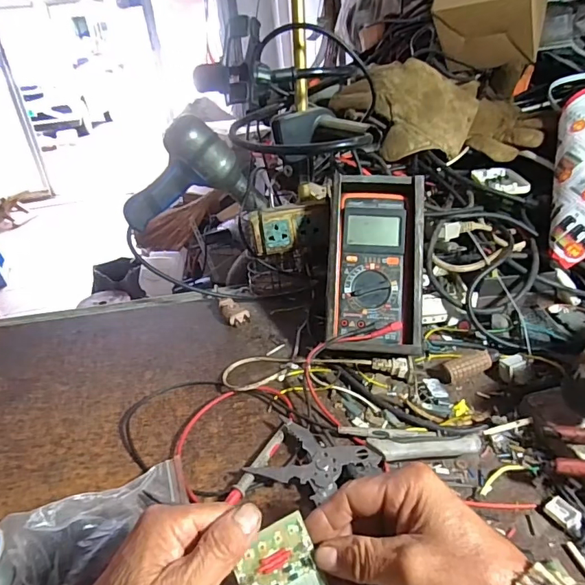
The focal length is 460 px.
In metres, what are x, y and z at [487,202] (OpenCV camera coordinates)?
(0.276, -0.127, 0.656)

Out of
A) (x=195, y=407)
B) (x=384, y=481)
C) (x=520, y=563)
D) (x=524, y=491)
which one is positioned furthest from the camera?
(x=195, y=407)

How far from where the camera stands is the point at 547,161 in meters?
0.66

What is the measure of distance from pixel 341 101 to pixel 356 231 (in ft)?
0.85

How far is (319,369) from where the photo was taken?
1.720 feet

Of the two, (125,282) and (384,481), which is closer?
(384,481)

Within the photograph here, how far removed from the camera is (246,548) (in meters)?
0.27

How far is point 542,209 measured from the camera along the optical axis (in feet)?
2.03

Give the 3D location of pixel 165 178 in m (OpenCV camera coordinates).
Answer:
(-0.156, -0.140, 0.566)

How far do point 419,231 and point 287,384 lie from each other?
22.8 cm

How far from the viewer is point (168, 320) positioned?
639 millimetres

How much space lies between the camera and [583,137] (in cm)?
60.1

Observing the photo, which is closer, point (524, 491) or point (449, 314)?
point (524, 491)

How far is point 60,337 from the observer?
615mm

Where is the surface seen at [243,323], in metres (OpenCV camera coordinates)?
(-0.066, 0.042, 0.617)

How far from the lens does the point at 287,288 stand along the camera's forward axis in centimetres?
66.1

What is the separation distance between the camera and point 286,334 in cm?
59.4

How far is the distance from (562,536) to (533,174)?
49.3 cm

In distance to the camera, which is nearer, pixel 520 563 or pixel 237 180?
pixel 520 563

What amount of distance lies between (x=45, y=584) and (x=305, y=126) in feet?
1.69

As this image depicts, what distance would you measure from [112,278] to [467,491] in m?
1.98

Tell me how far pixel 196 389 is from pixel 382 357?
0.21 meters

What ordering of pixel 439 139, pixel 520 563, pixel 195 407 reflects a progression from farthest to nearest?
1. pixel 439 139
2. pixel 195 407
3. pixel 520 563
